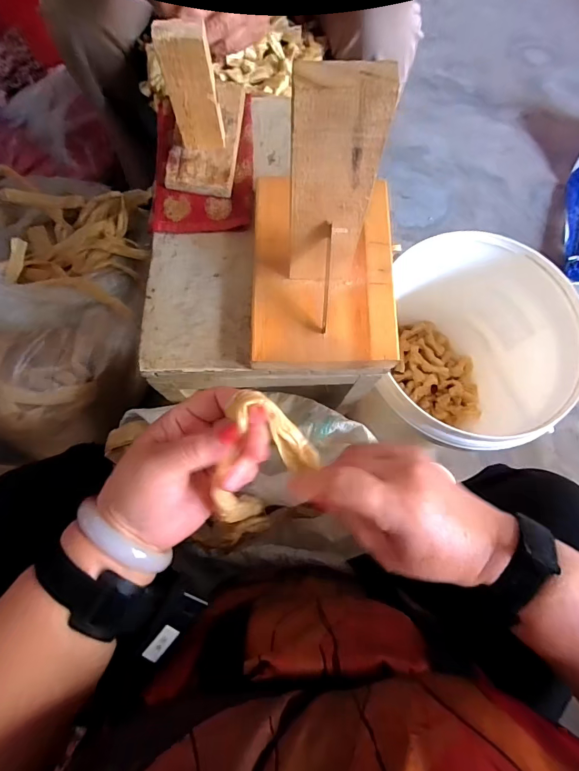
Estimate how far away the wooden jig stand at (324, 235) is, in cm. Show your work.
Edge pixels: (324, 62), (324, 369)
Actual span ≈ 23.4 cm
Span in the image = 369 − 62 = 307 px
Focal length ≈ 400 px
Depth = focal length × actual span ÷ span in the image = 400 × 23.4 ÷ 307 = 30.5 cm
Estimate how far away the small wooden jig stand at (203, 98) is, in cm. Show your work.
Edge pixels: (191, 21), (208, 196)
Actual span ≈ 17.5 cm
Span in the image = √((208 − 191)² + (196 − 21)²) = 176 px
Depth = focal length × actual span ÷ span in the image = 400 × 17.5 ÷ 176 = 39.8 cm
